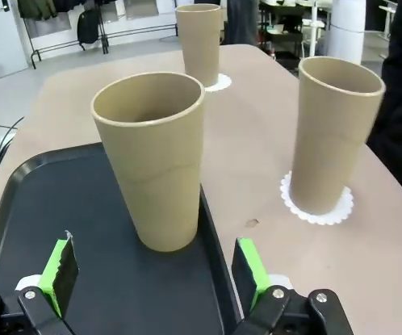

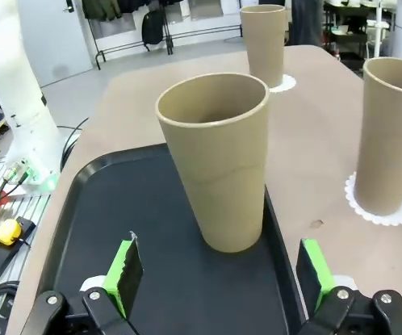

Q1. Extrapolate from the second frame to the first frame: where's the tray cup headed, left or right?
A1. left

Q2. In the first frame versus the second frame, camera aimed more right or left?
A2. right

